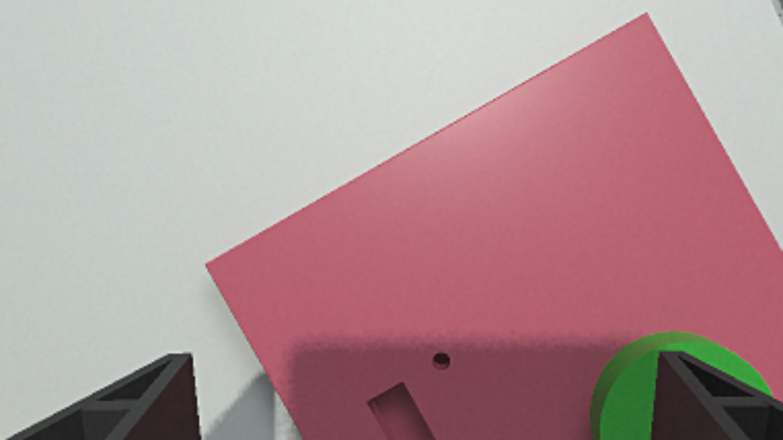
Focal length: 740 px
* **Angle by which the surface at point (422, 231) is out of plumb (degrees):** 90°
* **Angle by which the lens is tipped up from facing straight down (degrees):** 6°
